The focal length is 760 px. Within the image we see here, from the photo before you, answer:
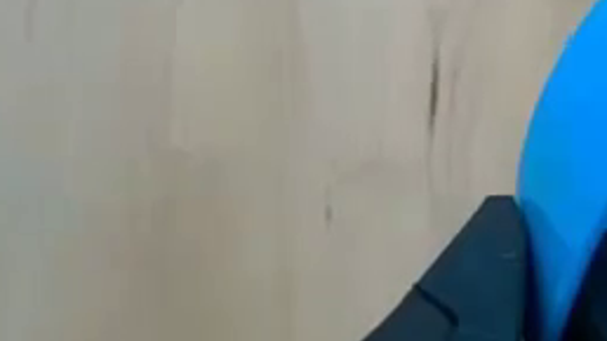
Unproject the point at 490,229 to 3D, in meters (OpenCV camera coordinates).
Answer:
(0.023, 0.007, 0.090)

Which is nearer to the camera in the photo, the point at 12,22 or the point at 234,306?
the point at 234,306

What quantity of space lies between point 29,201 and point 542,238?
10.07 inches

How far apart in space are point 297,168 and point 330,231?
0.086 feet

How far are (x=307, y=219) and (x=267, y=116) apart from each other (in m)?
0.04

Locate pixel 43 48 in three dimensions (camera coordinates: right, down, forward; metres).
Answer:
(-0.102, -0.050, 0.322)

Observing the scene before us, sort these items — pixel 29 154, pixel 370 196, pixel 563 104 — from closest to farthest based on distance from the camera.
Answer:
pixel 563 104 → pixel 370 196 → pixel 29 154

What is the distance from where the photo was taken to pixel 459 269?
0.259 ft

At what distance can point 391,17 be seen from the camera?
0.28m

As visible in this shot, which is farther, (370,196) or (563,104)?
(370,196)

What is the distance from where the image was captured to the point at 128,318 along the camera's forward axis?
0.28 metres

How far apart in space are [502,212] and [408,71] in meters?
0.18

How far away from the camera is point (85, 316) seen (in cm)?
28.6

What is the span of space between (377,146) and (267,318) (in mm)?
68

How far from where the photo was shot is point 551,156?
0.290 ft

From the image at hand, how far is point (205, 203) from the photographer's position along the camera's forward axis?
0.28m

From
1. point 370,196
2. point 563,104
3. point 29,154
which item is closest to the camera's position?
point 563,104

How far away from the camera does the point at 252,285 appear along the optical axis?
0.27 meters

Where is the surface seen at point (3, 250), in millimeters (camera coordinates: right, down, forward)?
(-108, 28, 303)

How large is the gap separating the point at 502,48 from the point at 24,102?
187mm

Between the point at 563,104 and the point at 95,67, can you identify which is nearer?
the point at 563,104

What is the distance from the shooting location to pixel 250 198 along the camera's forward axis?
0.910 feet

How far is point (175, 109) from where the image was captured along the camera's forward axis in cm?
29.6
